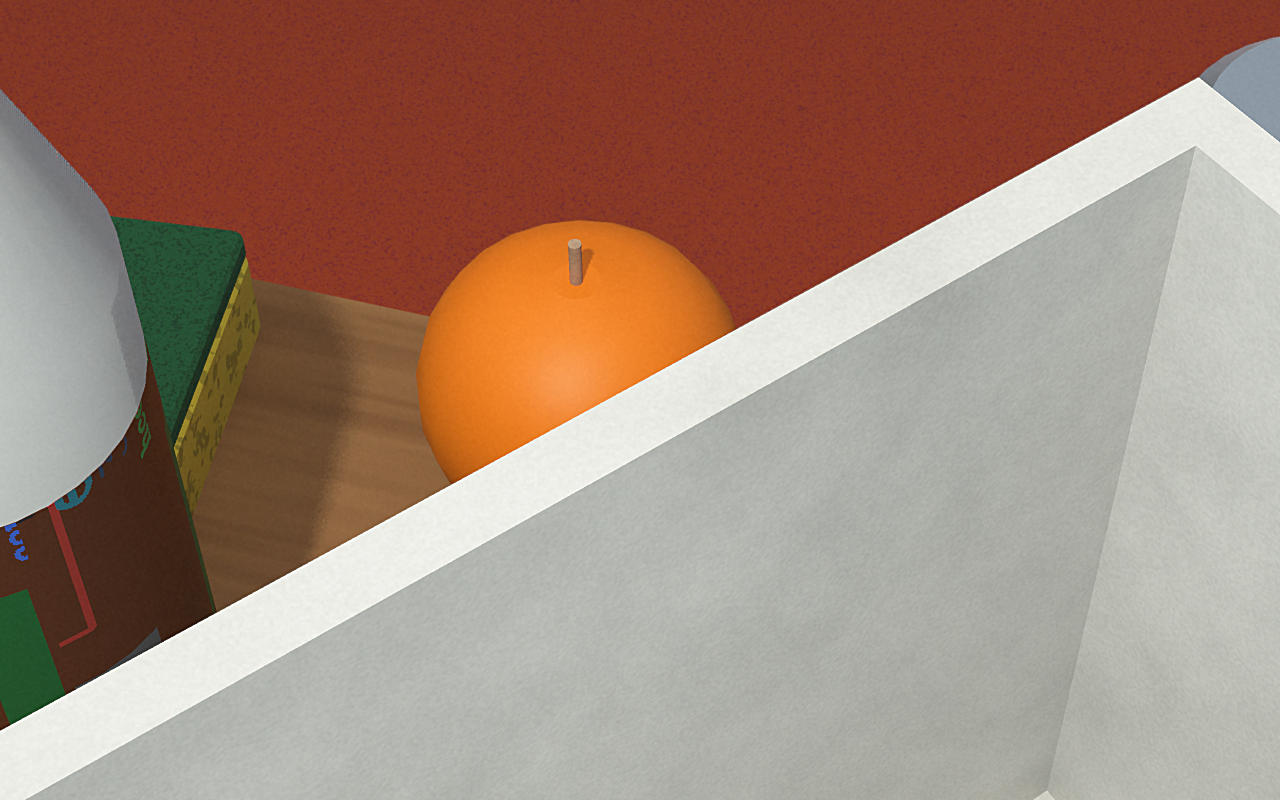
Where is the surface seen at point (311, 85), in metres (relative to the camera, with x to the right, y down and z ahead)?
(-0.222, -0.213, 1.623)

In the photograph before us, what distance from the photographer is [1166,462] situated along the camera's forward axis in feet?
1.178

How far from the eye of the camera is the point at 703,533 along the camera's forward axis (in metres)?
0.306

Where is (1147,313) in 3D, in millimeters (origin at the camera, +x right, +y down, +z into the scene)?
(72, -12, 341)

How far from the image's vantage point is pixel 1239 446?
0.341m

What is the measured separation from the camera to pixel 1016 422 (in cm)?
33.9

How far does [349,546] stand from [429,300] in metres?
1.226

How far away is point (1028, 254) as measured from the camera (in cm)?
31.0

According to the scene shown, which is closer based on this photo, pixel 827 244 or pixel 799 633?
pixel 799 633

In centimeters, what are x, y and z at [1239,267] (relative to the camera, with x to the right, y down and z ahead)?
(8.0, -1.8, 32.2)

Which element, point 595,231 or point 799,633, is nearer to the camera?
point 799,633

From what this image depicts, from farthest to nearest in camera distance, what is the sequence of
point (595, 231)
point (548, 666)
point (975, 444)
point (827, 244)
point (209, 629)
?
point (827, 244) > point (595, 231) > point (975, 444) > point (548, 666) > point (209, 629)

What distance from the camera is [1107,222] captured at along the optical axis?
1.039ft

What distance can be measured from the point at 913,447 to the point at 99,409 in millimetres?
118

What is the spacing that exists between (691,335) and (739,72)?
119.2 centimetres

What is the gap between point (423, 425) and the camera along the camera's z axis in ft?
1.541

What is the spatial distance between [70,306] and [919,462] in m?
0.120

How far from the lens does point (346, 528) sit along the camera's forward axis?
1.609ft

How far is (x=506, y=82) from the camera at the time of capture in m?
1.622

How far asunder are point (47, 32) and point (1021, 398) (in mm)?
1426

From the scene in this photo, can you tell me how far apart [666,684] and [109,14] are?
4.685 feet

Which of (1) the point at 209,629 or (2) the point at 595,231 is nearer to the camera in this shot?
(1) the point at 209,629

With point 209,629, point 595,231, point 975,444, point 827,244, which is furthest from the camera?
point 827,244
